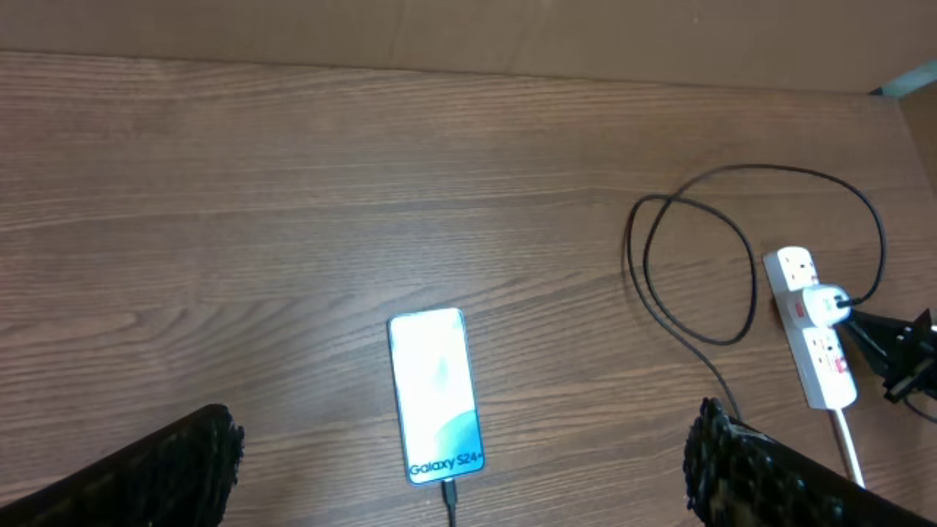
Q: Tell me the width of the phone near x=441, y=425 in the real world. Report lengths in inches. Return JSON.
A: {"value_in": 3.0}
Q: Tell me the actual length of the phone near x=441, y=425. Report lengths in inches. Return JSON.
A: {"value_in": 6.3}
